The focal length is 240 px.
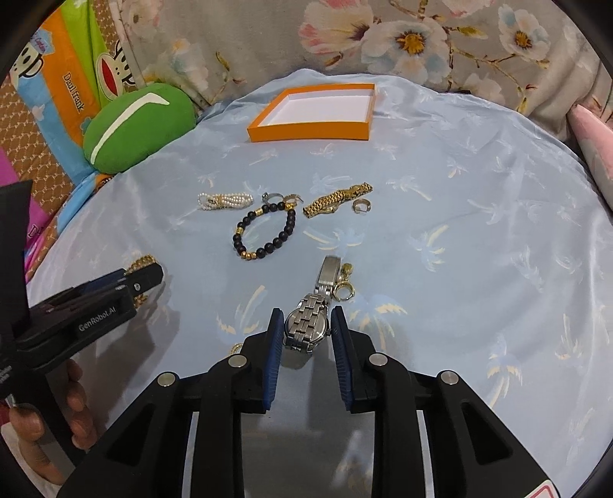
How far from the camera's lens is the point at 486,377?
10.3 cm

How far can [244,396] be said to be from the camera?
0.208ft

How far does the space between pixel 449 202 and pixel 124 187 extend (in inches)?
22.24

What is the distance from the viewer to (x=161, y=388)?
5.7 centimetres

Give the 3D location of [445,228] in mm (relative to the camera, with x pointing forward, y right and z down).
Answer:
(187, 124, -26)

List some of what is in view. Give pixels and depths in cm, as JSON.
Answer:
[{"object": "orange box", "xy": [306, 134], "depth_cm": 34.0}, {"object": "blue cloth", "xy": [459, 230], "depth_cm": 18.4}, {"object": "silver watch", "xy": [308, 329], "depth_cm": 11.8}]

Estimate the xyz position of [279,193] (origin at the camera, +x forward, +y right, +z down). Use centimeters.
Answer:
(25.3, -3.2, -7.0)

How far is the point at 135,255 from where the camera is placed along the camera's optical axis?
0.222 m

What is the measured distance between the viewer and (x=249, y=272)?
0.607 ft

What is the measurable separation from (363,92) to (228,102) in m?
0.384

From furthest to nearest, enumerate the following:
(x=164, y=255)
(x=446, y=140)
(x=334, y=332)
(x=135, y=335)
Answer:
(x=446, y=140) > (x=164, y=255) > (x=135, y=335) > (x=334, y=332)

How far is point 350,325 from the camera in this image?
14.5 cm

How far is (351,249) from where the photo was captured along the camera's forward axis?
0.613 ft

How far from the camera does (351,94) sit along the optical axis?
1.396ft

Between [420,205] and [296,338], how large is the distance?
177 mm

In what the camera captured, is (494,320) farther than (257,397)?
Yes

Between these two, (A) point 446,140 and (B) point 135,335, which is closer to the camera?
(B) point 135,335

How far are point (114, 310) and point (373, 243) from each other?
0.620ft
